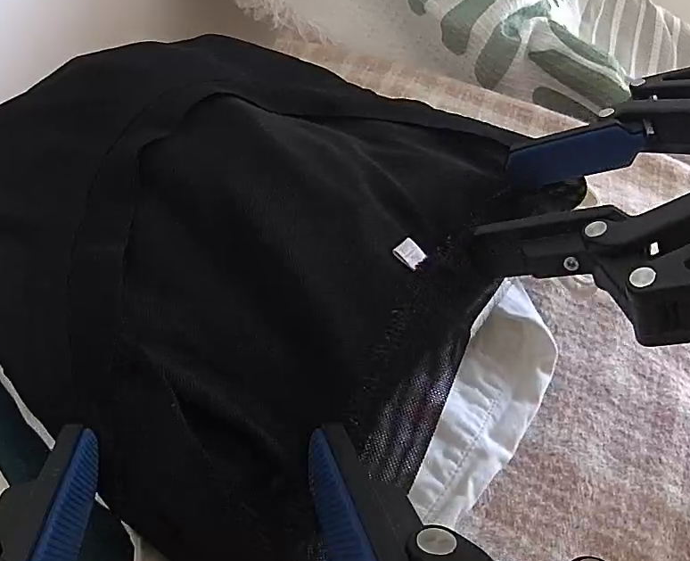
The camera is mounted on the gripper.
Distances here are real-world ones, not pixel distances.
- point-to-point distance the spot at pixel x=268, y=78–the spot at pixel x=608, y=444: 20.7 centimeters
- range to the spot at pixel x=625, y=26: 68.2 centimeters
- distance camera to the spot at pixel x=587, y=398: 20.2 centimeters
